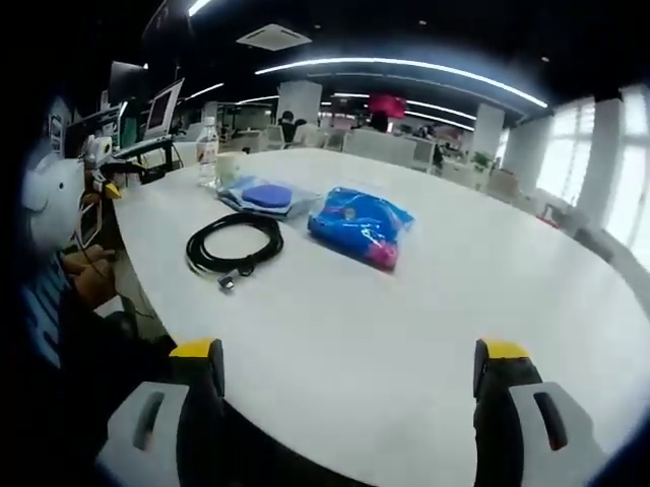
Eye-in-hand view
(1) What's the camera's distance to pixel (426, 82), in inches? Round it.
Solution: Roughly 144 inches.
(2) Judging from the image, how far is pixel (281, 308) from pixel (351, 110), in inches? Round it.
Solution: Roughly 158 inches.
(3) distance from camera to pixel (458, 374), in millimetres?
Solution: Roughly 140 millimetres.
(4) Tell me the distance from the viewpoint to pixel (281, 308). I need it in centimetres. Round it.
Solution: Roughly 18 centimetres.
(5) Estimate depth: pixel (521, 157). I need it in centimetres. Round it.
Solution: Roughly 358 centimetres.
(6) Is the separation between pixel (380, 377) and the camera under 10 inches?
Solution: Yes.
